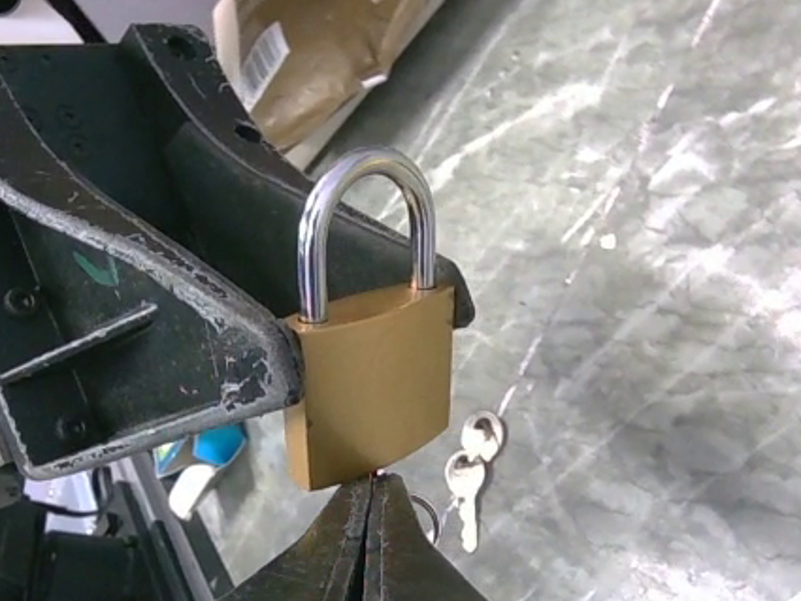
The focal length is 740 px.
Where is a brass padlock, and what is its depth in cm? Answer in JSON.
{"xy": [374, 407], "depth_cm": 13.2}
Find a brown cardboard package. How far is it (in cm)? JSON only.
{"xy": [326, 17], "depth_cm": 40.4}
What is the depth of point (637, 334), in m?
0.26
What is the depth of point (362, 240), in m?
0.15
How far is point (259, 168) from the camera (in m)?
0.17
